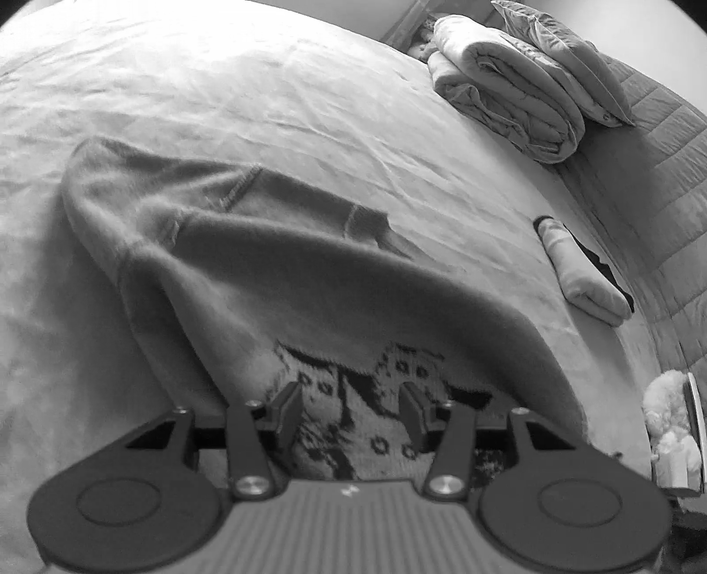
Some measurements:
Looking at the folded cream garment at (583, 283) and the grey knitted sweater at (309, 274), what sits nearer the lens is the grey knitted sweater.
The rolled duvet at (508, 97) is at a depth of seventy-one centimetres.
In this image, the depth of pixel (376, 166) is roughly thirty-five centimetres.
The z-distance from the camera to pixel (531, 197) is fifty-seven centimetres.
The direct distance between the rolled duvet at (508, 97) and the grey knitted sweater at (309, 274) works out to ninety-one centimetres.
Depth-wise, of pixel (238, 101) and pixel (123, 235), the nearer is pixel (123, 235).
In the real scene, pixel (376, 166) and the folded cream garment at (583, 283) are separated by thirty-three centimetres, point to point.
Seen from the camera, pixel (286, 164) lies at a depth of twenty-eight centimetres.
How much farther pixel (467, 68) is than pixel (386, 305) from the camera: forty-six centimetres.
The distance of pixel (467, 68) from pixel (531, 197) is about forty-three centimetres.
